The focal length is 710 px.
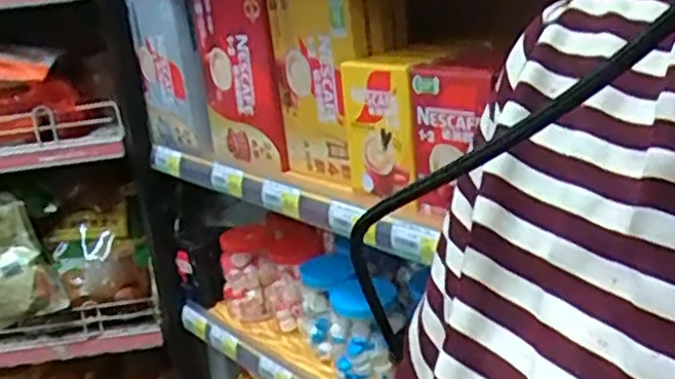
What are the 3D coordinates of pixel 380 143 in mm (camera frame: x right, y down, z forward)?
(46, -50, 769)

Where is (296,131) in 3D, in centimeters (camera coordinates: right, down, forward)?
(-5.3, -7.5, 92.3)

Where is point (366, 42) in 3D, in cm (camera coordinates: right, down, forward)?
(3.3, -16.8, 80.7)

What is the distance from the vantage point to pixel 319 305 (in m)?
1.043

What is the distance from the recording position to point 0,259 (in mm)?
1362

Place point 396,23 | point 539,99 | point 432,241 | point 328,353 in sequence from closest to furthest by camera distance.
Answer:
point 539,99 → point 432,241 → point 396,23 → point 328,353

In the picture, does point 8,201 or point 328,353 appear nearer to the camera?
point 328,353

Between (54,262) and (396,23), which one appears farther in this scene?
(54,262)

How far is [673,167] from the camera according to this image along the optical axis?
7.58 inches

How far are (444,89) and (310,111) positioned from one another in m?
0.270

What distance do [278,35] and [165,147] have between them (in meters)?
0.368

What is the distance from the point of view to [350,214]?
2.702ft

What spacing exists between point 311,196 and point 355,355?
0.744ft

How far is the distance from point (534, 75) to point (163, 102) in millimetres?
948

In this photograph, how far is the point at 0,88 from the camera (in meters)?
1.312

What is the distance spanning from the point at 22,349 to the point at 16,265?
6.70 inches

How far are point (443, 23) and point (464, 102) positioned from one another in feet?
0.552

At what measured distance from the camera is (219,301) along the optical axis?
48.83 inches

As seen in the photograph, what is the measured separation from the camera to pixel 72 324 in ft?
4.583

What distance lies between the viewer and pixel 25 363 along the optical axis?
1407mm

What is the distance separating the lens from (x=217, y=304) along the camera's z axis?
1229mm

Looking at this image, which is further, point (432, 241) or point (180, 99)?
point (180, 99)

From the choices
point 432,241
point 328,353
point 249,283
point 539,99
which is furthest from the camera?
point 249,283
